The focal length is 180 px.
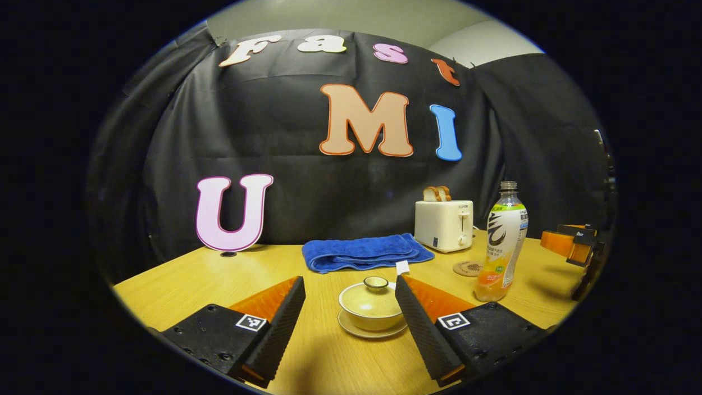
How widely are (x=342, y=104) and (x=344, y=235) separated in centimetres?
54.1

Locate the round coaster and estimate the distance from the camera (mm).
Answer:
[468,268], 320 mm

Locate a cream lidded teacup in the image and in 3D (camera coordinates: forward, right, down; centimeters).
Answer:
(371,304), at (14.9, 2.0, 12.1)

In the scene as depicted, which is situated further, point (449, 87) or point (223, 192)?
point (449, 87)

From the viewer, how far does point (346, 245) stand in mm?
510

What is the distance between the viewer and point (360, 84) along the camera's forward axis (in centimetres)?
60.1

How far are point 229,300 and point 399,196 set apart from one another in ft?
2.110

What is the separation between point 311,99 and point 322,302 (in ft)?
2.296

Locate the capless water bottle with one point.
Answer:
(501, 241)

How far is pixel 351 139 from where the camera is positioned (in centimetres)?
59.9

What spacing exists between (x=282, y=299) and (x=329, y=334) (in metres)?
0.137

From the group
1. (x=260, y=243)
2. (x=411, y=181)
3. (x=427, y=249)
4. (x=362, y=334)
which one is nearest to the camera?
(x=362, y=334)

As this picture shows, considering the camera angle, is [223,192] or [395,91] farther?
[395,91]

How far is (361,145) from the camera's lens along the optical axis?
0.606 m

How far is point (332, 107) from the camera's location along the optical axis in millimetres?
563

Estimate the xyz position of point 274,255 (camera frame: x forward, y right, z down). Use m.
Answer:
(0.477, -0.227, 0.197)

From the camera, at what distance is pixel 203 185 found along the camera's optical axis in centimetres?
50.7

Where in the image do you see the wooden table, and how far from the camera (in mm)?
(215, 278), 269 mm

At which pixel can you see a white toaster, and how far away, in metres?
(443, 223), 0.468 metres

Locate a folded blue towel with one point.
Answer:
(364, 253)

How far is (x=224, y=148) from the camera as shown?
53.8cm

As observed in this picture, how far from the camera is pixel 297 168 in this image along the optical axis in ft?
1.955

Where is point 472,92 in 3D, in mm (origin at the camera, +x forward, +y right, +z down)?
(744, 750, -741)
